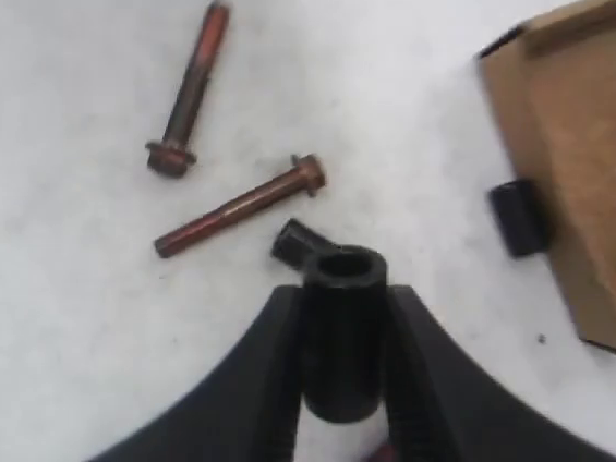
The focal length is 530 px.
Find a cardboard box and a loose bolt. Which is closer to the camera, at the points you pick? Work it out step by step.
Cardboard box: pixel (583, 135), depth ≈ 26.7 cm
Loose bolt: pixel (240, 205), depth ≈ 21.9 cm
Comparison: 21.9 < 26.7
Answer: loose bolt
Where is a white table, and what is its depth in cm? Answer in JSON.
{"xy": [81, 299], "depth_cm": 21.3}
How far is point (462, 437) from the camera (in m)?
0.064
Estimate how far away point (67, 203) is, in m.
0.214
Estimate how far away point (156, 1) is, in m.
0.224
